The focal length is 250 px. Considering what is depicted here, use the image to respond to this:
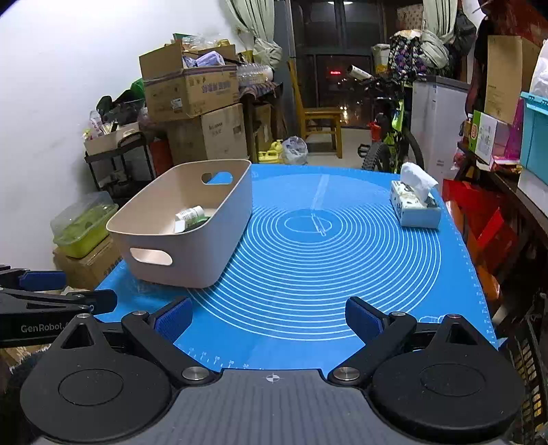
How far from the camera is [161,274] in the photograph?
384 millimetres

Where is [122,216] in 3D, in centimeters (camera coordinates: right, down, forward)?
(-27.6, -4.3, 41.3)

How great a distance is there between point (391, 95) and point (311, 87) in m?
1.94

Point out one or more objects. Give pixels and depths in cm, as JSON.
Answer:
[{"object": "tissue box", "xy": [414, 203], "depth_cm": 46.7}, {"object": "blue mat", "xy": [308, 274], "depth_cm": 41.2}, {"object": "beige bin", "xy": [192, 249], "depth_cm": 34.0}]

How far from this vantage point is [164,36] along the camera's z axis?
135.9 cm

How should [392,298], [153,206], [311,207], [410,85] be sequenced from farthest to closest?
[410,85] → [311,207] → [153,206] → [392,298]

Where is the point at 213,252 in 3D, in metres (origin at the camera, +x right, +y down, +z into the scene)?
(-0.088, 0.017, 0.375)

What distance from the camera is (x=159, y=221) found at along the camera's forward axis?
52.7 cm

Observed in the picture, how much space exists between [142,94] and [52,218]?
0.84 metres

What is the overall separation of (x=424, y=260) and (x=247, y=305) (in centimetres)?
32.2

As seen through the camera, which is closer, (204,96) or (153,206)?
(153,206)

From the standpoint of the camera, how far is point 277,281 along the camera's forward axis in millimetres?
406

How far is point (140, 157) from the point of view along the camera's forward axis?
3.902 feet

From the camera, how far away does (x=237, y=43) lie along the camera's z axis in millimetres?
1714

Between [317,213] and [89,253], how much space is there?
3.160 feet

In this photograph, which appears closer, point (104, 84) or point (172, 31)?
point (104, 84)

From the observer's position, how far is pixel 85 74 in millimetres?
927

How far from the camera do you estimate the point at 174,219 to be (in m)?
0.58
